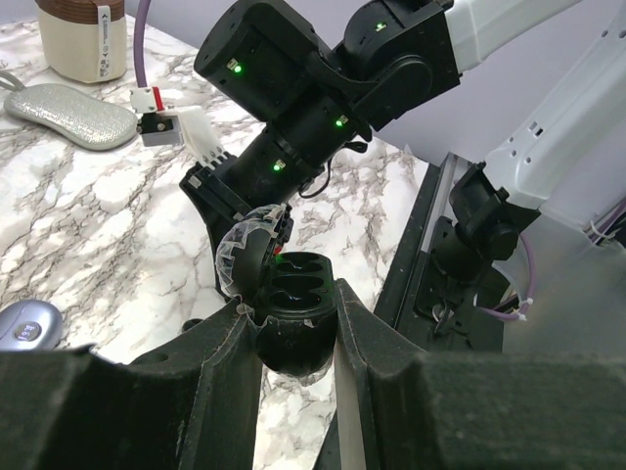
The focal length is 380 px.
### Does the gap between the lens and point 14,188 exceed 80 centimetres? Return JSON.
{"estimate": false}

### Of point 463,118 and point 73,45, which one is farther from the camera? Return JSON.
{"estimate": "point 463,118"}

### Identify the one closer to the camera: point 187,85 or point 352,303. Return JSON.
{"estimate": "point 352,303"}

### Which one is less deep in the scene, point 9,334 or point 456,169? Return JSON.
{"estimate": "point 9,334"}

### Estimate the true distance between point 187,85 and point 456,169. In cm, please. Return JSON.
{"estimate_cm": 49.6}

